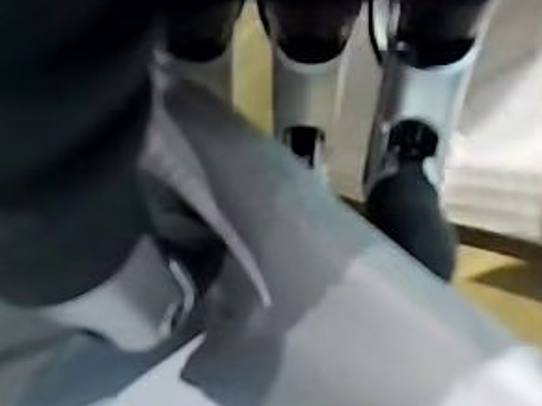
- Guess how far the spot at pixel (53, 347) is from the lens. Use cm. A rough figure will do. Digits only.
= 14
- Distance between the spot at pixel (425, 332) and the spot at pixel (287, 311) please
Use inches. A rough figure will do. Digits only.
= 1
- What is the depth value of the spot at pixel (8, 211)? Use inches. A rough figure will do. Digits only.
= 3
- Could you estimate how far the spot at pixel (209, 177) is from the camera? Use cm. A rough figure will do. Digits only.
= 11
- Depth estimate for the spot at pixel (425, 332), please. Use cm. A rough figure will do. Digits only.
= 10
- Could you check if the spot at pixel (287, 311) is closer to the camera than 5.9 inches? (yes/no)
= yes
